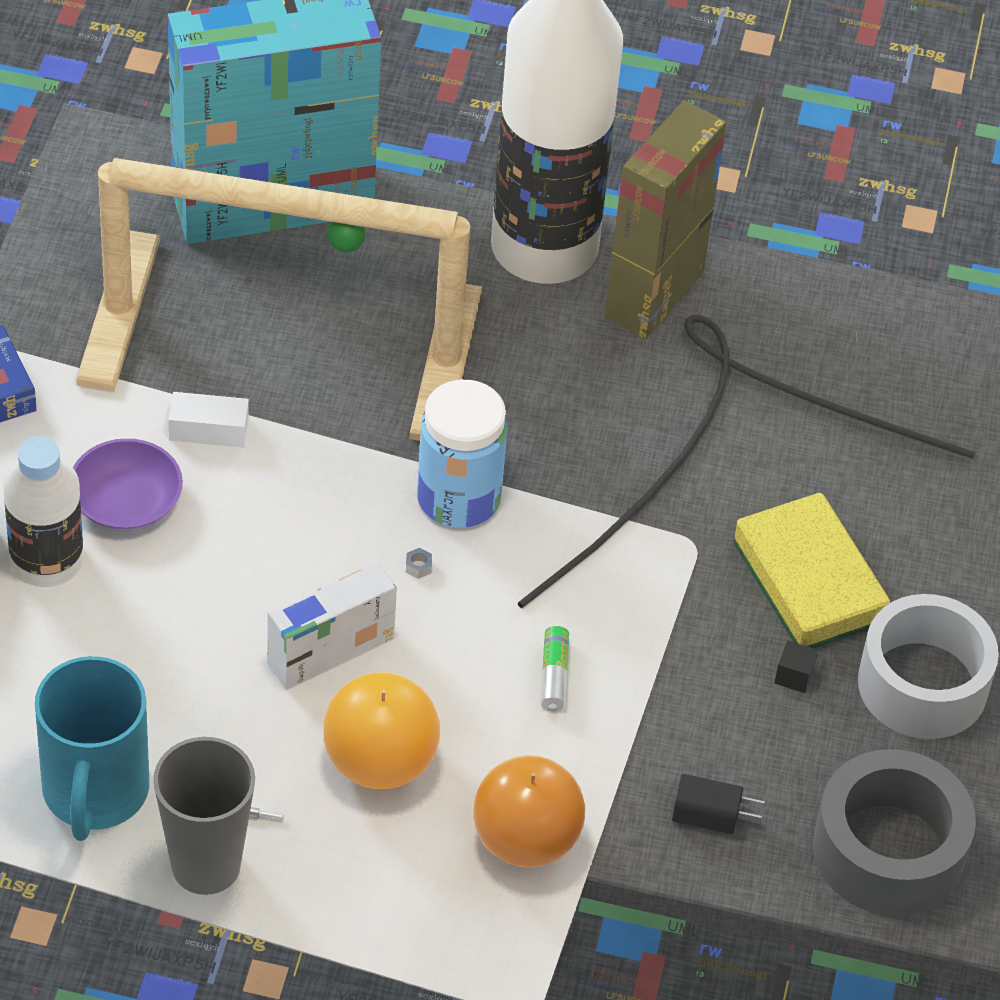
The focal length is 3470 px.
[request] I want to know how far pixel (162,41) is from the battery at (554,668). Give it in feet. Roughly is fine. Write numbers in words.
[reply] five feet
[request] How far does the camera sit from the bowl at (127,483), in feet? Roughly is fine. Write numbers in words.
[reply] nine feet
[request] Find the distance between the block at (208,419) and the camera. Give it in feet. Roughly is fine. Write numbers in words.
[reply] nine feet
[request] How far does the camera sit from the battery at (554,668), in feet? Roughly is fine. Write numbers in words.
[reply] eight feet
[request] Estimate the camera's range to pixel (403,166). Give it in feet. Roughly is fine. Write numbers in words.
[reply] twelve feet
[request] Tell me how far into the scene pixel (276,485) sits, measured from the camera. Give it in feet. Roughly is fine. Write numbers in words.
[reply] nine feet
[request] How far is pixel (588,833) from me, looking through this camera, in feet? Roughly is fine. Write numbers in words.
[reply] eight feet
